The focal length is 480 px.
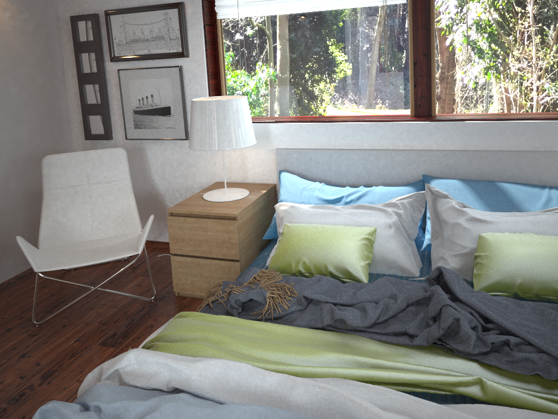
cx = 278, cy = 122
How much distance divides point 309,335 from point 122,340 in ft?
3.80

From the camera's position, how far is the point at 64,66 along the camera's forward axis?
3530mm

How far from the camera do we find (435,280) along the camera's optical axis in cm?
173

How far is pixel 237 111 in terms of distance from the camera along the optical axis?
267 centimetres

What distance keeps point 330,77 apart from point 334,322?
5.52ft

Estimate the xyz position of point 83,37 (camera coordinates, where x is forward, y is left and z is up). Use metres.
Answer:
(3.39, 1.39, 0.61)

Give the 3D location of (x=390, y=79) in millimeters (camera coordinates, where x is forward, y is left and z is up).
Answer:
(2892, -678, 266)

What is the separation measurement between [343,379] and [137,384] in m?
0.61

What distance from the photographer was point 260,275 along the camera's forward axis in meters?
2.09

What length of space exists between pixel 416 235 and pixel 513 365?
101 cm

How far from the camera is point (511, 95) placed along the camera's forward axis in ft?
8.80

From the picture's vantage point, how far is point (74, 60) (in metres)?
3.49

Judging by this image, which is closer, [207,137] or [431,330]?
[431,330]

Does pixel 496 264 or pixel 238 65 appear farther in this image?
pixel 238 65

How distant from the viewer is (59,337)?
7.73ft

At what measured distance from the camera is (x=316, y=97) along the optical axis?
3.06 metres

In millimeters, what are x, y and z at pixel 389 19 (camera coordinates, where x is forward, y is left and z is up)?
(2844, -660, 617)

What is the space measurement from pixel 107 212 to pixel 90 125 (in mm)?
807

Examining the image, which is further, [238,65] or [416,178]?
[238,65]

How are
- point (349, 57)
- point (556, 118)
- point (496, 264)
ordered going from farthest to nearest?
point (349, 57), point (556, 118), point (496, 264)

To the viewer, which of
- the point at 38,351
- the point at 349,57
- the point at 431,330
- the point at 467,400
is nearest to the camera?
the point at 467,400

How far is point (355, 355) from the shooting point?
4.80 feet

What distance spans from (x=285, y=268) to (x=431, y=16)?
64.5 inches
